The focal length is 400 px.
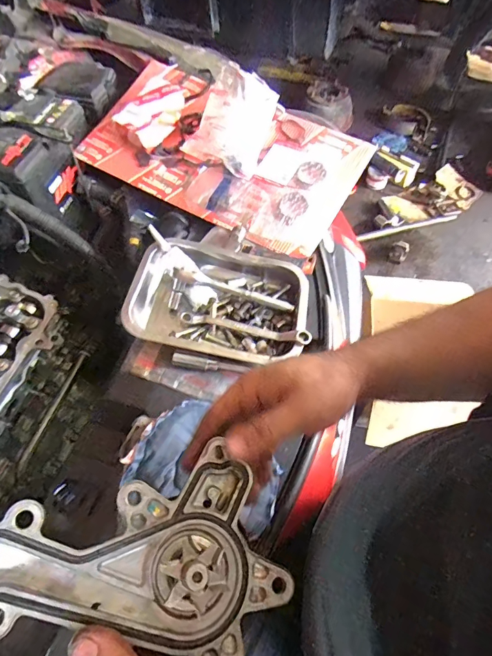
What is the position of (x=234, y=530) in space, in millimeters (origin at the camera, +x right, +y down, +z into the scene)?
(-8, 138, 270)

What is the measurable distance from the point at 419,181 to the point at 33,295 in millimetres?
2111

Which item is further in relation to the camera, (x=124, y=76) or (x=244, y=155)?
(x=124, y=76)

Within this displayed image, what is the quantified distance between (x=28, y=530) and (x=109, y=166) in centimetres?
73.4

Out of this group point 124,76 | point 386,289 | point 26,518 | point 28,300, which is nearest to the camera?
point 26,518

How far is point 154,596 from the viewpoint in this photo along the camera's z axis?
0.797 feet

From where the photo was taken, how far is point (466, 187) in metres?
2.125

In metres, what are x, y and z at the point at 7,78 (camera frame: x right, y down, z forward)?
(-0.479, -0.501, 0.796)

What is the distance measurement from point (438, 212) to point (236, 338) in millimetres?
1903

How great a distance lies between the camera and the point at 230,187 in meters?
0.741

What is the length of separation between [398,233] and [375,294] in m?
0.712

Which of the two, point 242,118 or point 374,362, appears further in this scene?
point 242,118

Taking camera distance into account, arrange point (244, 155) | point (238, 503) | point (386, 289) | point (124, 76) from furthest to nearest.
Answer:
point (386, 289), point (124, 76), point (244, 155), point (238, 503)

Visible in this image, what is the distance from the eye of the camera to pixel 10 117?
72.0cm

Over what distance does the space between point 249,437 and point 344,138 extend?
0.691 m

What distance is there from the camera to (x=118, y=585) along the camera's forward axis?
24.1cm

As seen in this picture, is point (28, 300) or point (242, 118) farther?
point (242, 118)

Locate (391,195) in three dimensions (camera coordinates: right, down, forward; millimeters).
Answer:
(782, -712, 2124)

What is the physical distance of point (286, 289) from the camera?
2.053 feet

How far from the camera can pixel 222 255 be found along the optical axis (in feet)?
2.105

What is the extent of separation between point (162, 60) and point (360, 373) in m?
0.906

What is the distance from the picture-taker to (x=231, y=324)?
0.575m

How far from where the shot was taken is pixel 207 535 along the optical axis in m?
0.265
